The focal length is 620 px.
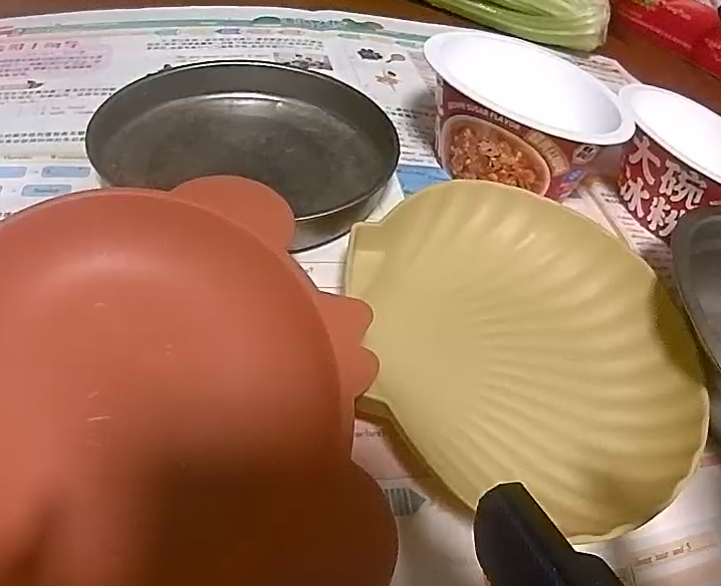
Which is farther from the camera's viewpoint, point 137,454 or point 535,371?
point 535,371

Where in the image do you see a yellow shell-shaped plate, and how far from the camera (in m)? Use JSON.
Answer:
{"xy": [528, 355], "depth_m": 0.230}

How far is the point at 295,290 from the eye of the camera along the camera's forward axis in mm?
194

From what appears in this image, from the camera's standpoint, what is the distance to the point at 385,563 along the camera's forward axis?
14.5 cm

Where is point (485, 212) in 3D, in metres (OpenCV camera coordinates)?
(0.054, -0.034, 0.261)

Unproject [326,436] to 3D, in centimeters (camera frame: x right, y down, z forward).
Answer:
(-0.9, 3.9, 16.5)

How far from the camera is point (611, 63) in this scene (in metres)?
0.478

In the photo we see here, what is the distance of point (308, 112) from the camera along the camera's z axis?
31.7 cm

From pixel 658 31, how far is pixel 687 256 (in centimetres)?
44.4

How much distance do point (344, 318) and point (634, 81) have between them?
0.406 m

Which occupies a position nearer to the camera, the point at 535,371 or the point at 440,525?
the point at 440,525

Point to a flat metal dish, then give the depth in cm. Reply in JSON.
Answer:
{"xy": [238, 140], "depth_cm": 29.0}

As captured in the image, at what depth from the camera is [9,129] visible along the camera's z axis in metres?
0.272

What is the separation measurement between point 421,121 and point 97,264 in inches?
7.96

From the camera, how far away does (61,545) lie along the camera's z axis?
5.64 inches

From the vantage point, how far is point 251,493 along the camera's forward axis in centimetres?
16.3

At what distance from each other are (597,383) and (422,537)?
0.097m

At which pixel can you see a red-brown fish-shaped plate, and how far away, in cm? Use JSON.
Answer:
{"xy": [128, 425], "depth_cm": 17.4}

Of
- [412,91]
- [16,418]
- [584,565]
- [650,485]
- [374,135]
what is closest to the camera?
[584,565]

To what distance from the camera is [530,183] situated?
27.5 cm
